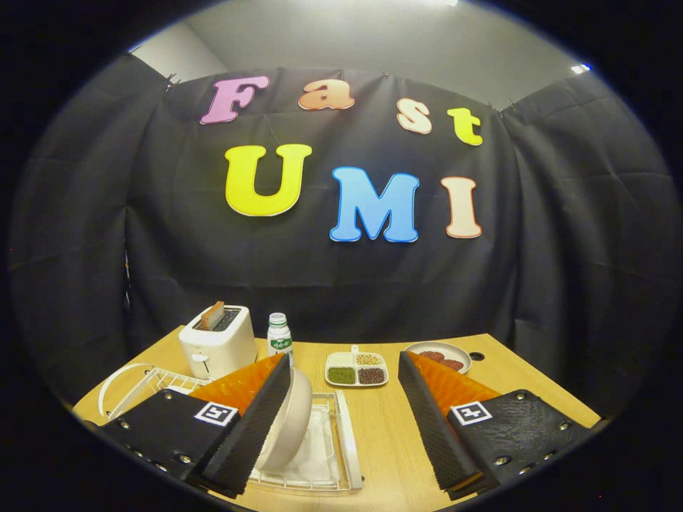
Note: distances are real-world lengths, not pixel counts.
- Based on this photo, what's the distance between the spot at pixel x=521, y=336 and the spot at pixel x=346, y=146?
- 119.9 cm
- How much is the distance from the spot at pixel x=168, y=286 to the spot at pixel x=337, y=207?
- 72.4 cm
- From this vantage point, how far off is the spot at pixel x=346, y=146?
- 80.0 cm
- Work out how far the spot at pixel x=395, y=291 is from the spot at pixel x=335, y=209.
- 40.4 cm
